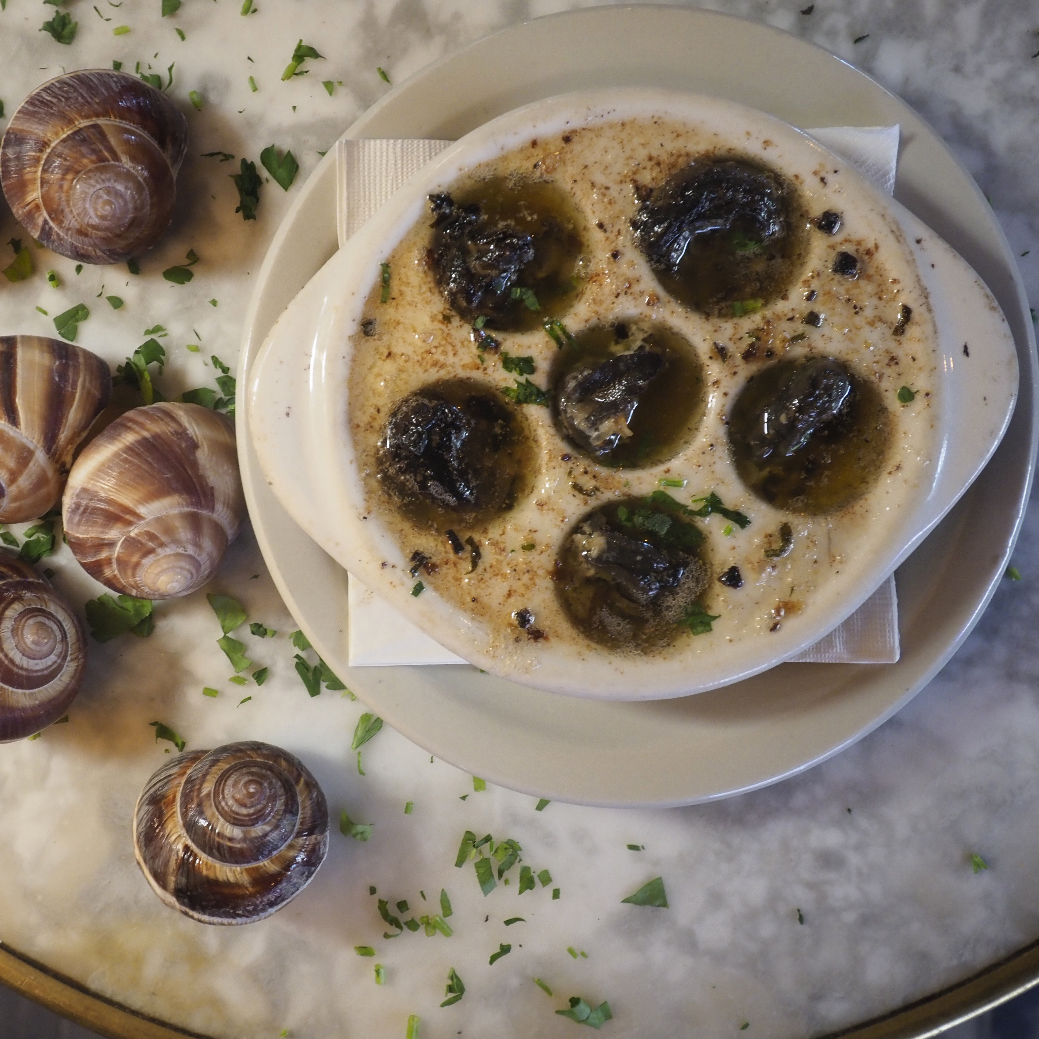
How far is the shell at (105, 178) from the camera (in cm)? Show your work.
Edge pixels: (95, 69), (95, 264)
True size ≈ 4.4 cm
Apparent size = 264 − 69 = 195 px
Focal length ≈ 1040 px
Depth = focal length × true size / apparent size = 1040 × 4.4 / 195 = 23.5 cm
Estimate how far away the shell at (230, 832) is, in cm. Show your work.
Edge pixels: (134, 832), (328, 832)
True size ≈ 4.4 cm
Apparent size = 328 − 134 = 194 px
Depth = focal length × true size / apparent size = 1040 × 4.4 / 194 = 23.6 cm
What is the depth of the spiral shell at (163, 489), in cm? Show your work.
Edge pixels: (155, 403), (155, 599)
True size ≈ 4.4 cm
Apparent size = 599 − 403 = 196 px
Depth = focal length × true size / apparent size = 1040 × 4.4 / 196 = 23.3 cm
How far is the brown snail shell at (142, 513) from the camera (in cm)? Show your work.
Edge pixels: (155, 403), (155, 600)
True size ≈ 4.4 cm
Apparent size = 600 − 403 = 197 px
Depth = focal length × true size / apparent size = 1040 × 4.4 / 197 = 23.2 cm
